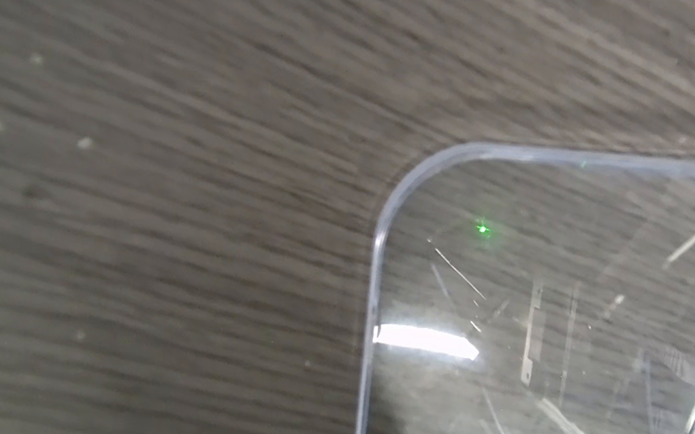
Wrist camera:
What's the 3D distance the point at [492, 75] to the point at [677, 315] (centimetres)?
Just about 6.4 cm.
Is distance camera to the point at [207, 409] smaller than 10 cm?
Yep.
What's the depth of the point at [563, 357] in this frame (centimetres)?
Roughly 9.1 cm.
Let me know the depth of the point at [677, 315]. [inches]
The camera is 3.6 in from the point at [677, 315].
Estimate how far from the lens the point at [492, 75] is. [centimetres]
That's 7.2 cm.
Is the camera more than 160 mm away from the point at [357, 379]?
Nope.
